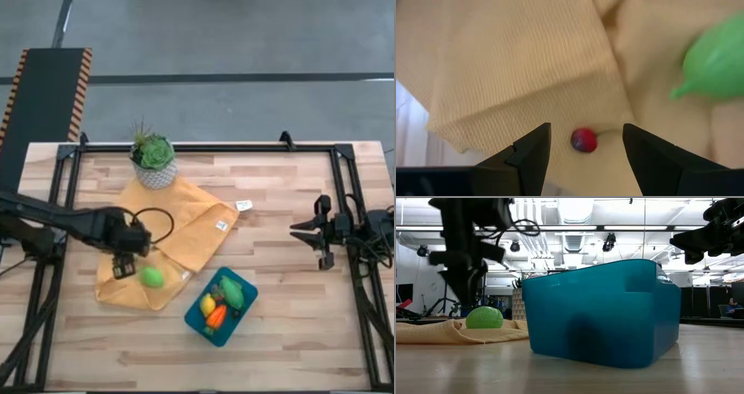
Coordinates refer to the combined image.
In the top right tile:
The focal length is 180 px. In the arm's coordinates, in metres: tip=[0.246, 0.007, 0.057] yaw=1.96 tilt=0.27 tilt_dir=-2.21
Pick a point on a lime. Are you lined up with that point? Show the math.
Lime: pixel (717, 62)
Going straight down, the gripper lands at: (591, 111)
Error right in the picture ≈ 0.086 m
Error up in the picture ≈ 0.043 m
Picture right, in the arm's axes = (cos(yaw), sin(yaw)) = (cos(1.96), sin(1.96)) = (-0.379, 0.925)
Picture up, in the arm's axes = (-sin(yaw), cos(yaw)) = (-0.925, -0.379)
Move = error right × picture right + error up × picture up = 0.086 × (-0.379, 0.925) + 0.043 × (-0.925, -0.379) = (-0.072, 0.063) m
New position = tip + move = (0.246, 0.007) + (-0.072, 0.063) = (0.174, 0.070) m
Distance to move = √((-0.072)² + 0.063²) = 0.096 m
Lined up (within 0.02 m)? 0.096 ≥ 0.02, so no
